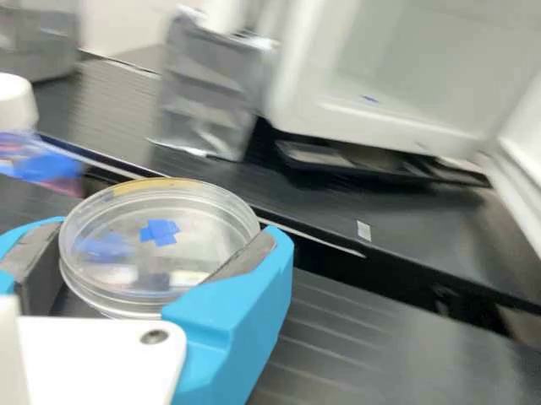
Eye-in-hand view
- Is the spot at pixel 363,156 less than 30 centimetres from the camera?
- No
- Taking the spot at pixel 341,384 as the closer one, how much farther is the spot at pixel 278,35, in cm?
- Approximately 21.2 centimetres
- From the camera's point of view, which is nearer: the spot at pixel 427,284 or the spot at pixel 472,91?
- The spot at pixel 427,284
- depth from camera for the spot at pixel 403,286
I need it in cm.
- Approximately 33.0 centimetres
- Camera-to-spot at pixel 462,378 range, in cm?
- Approximately 19.0 centimetres
